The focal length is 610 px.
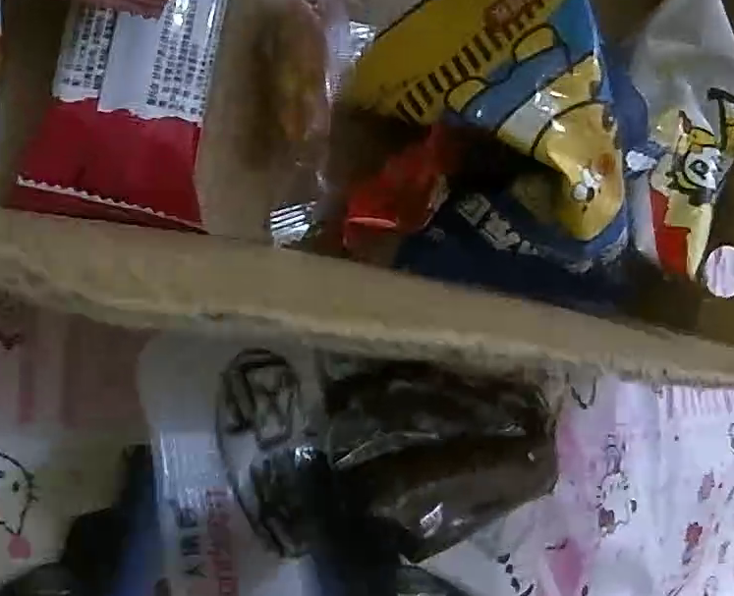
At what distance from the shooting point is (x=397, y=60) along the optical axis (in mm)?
146

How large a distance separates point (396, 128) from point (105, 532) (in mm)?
121

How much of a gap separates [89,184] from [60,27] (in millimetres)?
38

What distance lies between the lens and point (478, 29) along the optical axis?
136mm

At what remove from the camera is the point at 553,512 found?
20.0cm

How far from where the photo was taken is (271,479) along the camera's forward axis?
11.5 cm

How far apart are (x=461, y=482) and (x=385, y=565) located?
0.063 metres

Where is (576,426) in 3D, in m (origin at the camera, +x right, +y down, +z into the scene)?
(0.080, 0.046, 0.214)

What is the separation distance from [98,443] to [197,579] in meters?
0.038

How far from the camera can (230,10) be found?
0.134m

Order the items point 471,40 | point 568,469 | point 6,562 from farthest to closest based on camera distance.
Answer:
point 568,469 → point 471,40 → point 6,562

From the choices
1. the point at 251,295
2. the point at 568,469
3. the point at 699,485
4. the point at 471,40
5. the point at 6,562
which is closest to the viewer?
the point at 251,295

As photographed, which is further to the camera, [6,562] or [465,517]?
[465,517]

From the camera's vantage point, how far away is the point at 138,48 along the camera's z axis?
0.378ft

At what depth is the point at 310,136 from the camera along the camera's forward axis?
14.9 centimetres

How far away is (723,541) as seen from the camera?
274 millimetres

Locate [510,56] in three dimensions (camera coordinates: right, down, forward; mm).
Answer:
(36, -56, 134)

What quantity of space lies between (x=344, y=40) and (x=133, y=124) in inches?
2.34

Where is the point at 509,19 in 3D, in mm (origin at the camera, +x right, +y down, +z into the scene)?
(37, -66, 132)

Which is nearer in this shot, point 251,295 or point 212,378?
point 251,295

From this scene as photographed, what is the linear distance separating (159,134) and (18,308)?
49 mm

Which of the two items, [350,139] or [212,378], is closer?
[212,378]

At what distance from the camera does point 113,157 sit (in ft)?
0.388
